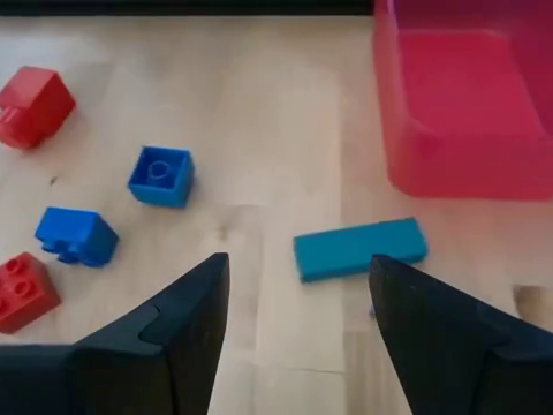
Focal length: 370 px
### Would the gripper have to move left or right to meet the red tray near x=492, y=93?
1) right 2) left
1

### Approach-axis distance from fingertips to the red tray, please.
1) 686 mm 2) 1282 mm 3) 367 mm 4) 196 mm
4

### How far is the teal bar beyond where the jaws currently end, along the gripper axis?
1) 13 mm 2) 25 mm 3) 48 mm 4) 92 mm
4

